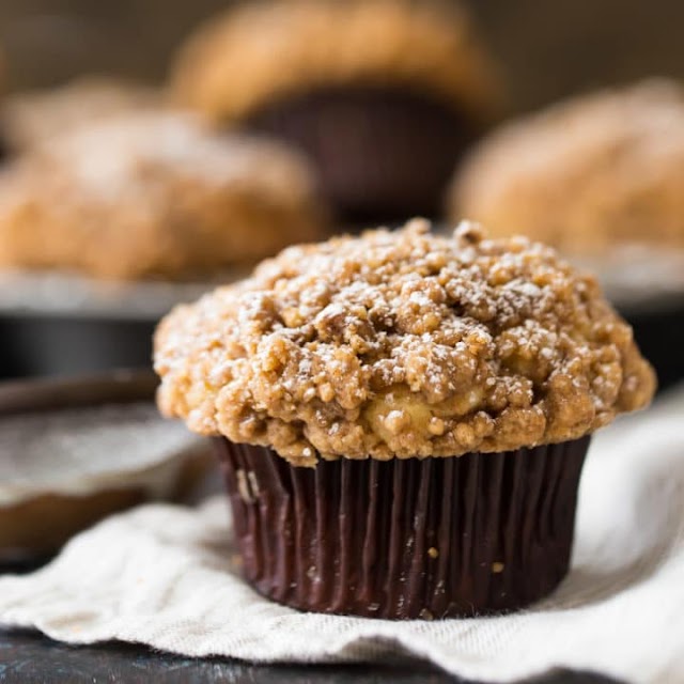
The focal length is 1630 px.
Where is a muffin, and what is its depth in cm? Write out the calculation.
Location: (403, 417)
Opposite edges: (164, 413), (651, 395)
Apparent size = sqrt((651 - 164)^2 + (413 - 395)^2) = 487 px
True size: about 8.3 cm
Distance from the camera = focal length * true size / apparent size = 1630 * 8.3 / 487 = 27.8 cm
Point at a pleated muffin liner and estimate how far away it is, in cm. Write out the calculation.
Location: (405, 530)
Opposite edges: (235, 530), (572, 527)
Apparent size = sqrt((572 - 235)^2 + (530 - 527)^2) = 337 px
True size: about 5.8 cm
Distance from the camera = focal length * true size / apparent size = 1630 * 5.8 / 337 = 28.1 cm
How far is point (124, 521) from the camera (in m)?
0.322
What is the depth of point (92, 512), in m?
0.332
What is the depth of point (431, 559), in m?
0.278
